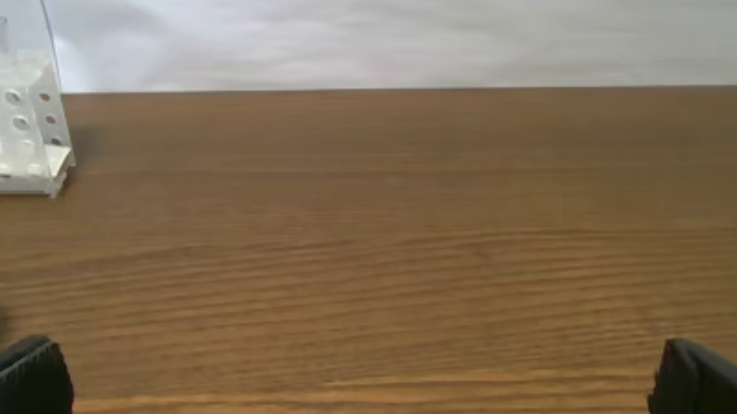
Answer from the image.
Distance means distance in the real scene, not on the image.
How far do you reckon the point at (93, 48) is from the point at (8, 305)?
Estimated: 316 mm.

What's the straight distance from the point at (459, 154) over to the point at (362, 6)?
I'd say 183 mm.

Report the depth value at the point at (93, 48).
About 575 mm.

